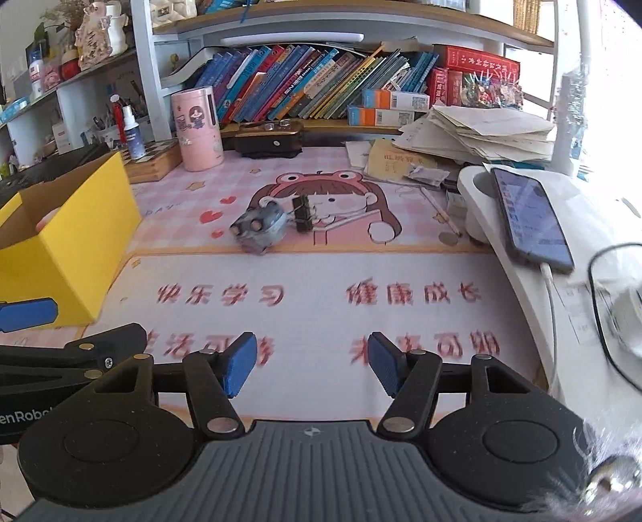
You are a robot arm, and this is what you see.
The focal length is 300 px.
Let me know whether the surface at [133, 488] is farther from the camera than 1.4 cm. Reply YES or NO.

YES

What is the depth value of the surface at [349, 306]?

26.2 cm

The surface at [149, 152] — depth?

53.1 cm

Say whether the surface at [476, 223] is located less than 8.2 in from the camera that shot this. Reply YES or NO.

NO

